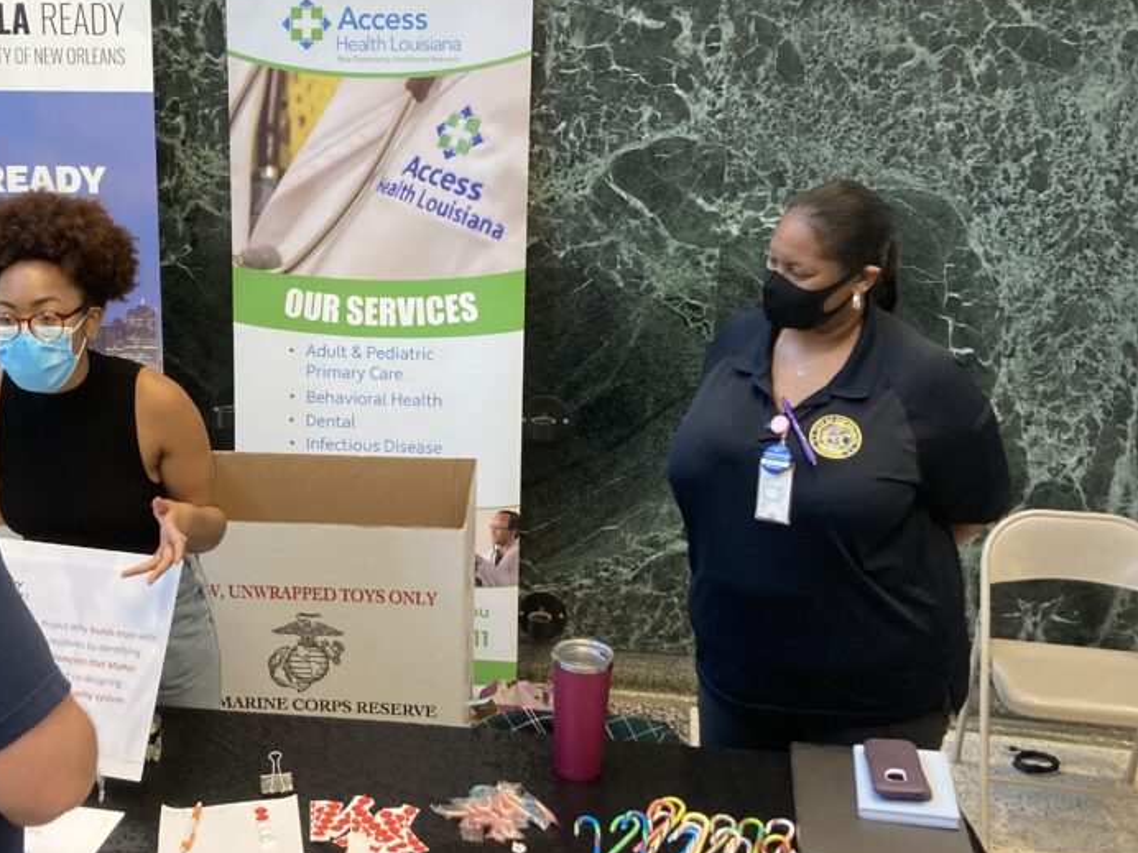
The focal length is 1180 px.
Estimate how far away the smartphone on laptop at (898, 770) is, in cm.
158.2
